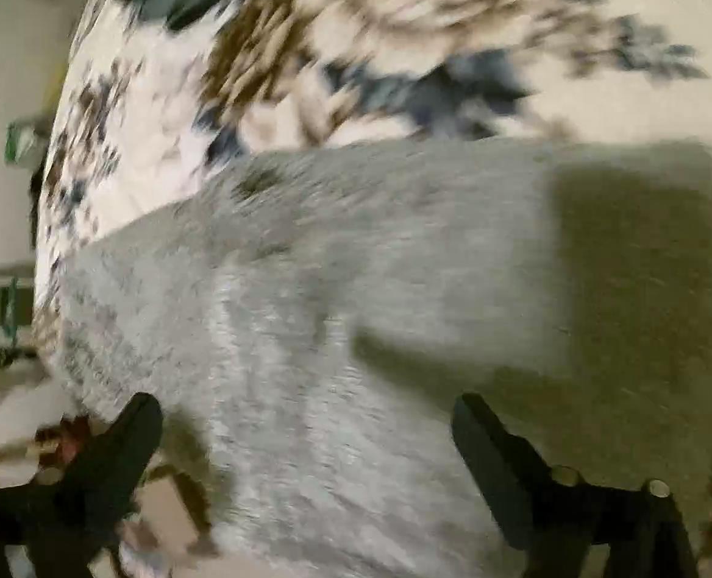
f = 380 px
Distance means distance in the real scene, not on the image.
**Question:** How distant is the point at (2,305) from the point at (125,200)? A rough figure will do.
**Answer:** Roughly 60in.

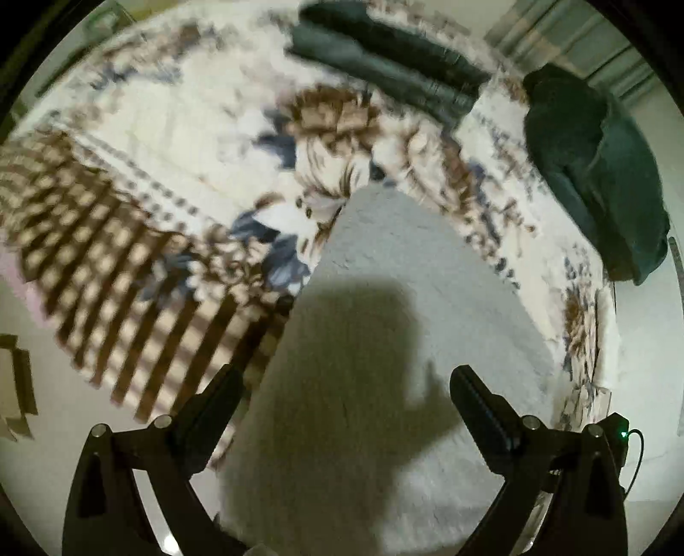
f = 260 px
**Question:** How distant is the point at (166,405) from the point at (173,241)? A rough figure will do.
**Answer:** Roughly 6in.

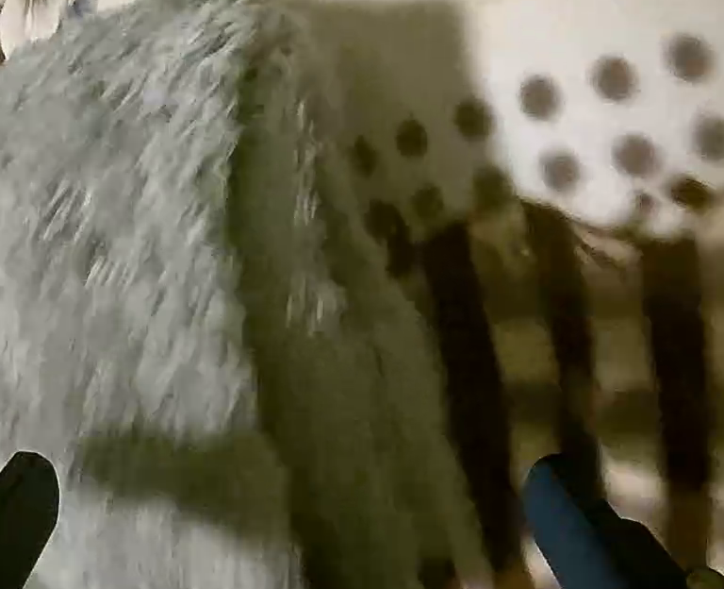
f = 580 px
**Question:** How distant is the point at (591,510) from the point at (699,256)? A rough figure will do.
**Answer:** Roughly 2in.

